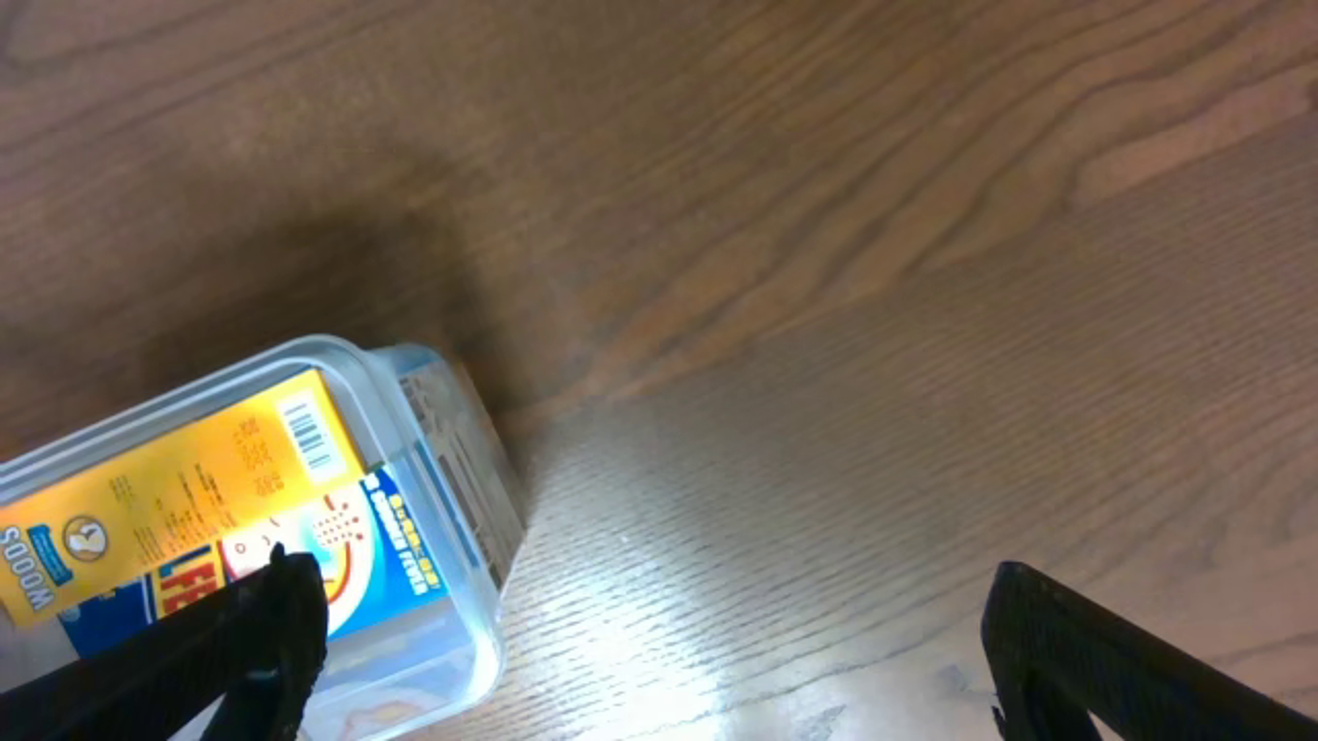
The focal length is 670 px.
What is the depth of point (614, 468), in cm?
30.7
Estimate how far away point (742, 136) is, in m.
0.286
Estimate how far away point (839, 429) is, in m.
0.303
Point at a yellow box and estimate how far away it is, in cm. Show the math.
Position in the image: (244, 464)
Endpoints: (142, 446), (189, 551)
Size in pixels = √((189 − 142)² + (551 − 446)²) = 115 px
Real size ≈ 3.8 cm
Distance = focal length × real size / size in pixels = 670 × 3.8 / 115 = 22.1 cm
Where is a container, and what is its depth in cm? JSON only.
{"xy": [414, 443], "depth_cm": 23.0}
